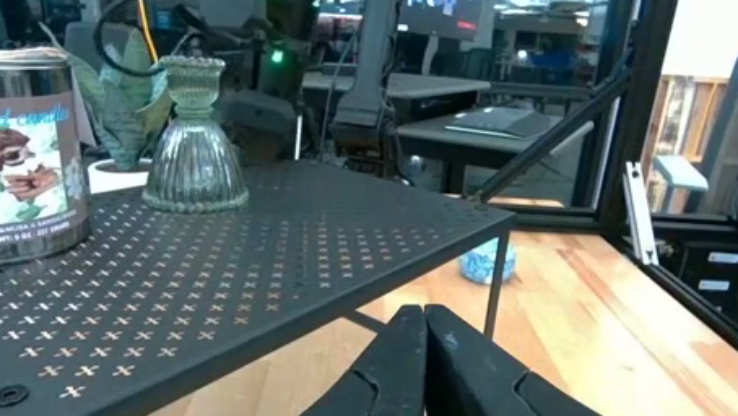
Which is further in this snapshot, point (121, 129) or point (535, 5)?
point (535, 5)

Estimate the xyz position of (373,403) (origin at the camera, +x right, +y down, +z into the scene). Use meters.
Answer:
(0.000, 0.024, 0.063)

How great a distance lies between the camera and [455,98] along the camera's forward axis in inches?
55.35

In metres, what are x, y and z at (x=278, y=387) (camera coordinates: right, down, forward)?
(-0.066, 0.132, 0.380)

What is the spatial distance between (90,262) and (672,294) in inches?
23.53

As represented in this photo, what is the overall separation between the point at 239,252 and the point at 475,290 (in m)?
0.35

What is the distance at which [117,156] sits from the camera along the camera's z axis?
26.27 inches

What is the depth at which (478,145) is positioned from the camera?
3.467ft

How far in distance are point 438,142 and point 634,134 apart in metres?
0.42

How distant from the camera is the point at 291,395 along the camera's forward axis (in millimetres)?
373

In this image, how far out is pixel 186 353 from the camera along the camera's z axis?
0.18 m

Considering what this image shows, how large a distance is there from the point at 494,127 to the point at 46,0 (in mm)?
2782

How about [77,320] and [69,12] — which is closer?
[77,320]

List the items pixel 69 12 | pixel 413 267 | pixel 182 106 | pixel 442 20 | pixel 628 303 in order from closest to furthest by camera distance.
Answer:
1. pixel 413 267
2. pixel 182 106
3. pixel 628 303
4. pixel 442 20
5. pixel 69 12

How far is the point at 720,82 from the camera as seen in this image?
293.4 cm

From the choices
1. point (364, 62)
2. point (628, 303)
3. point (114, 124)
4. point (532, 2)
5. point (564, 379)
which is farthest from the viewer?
point (532, 2)

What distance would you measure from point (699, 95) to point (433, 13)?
2.37m

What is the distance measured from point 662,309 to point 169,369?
0.54 metres

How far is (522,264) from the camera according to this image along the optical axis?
644mm

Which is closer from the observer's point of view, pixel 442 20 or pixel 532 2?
pixel 442 20

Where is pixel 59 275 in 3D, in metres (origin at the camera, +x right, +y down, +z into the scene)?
(-0.140, 0.031, 0.235)

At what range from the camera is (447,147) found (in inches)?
42.29

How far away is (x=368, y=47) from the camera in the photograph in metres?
0.69
